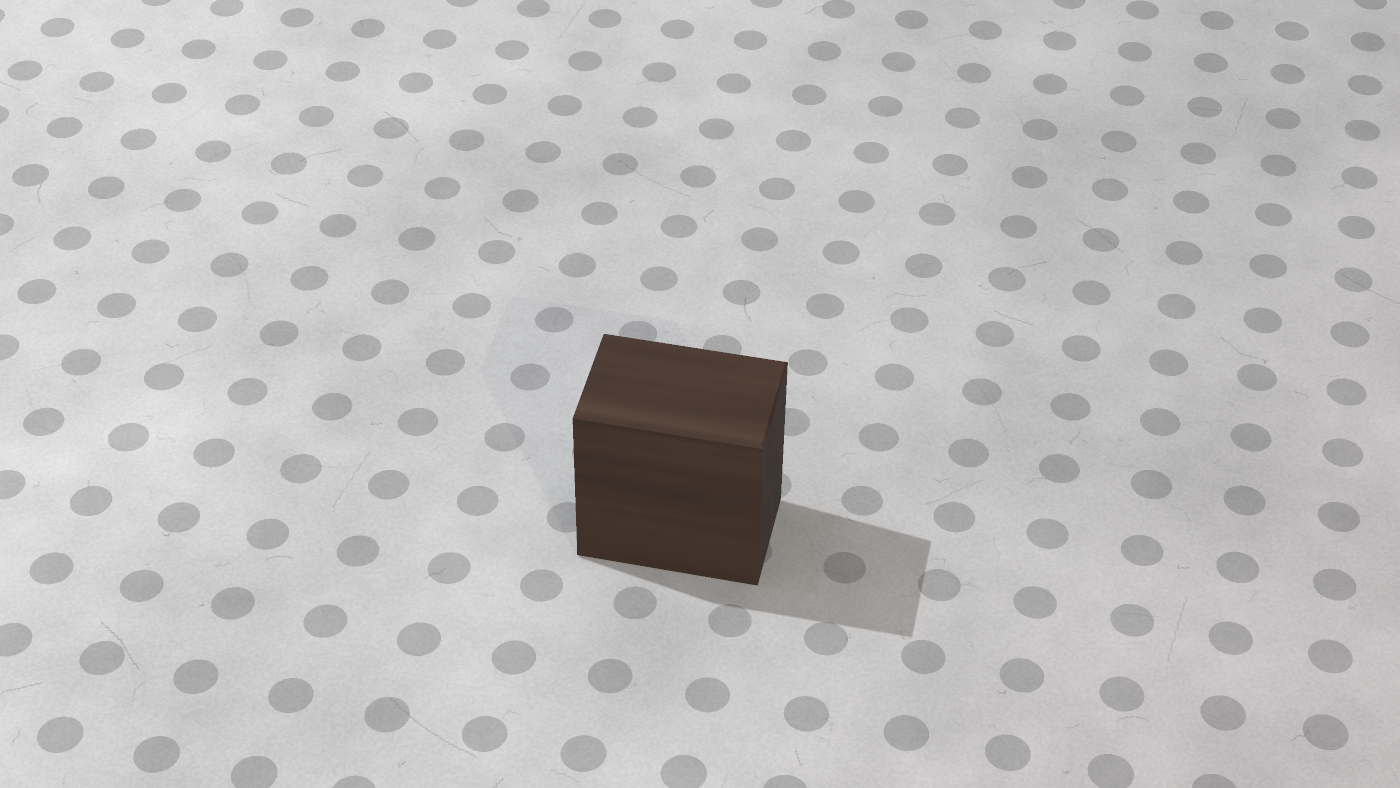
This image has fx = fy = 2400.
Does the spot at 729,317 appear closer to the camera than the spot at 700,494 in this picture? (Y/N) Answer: N
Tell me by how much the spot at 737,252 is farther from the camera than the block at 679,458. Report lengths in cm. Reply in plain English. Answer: Estimated 10.7 centimetres.
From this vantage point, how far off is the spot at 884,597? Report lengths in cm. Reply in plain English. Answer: It's 53.9 centimetres away.
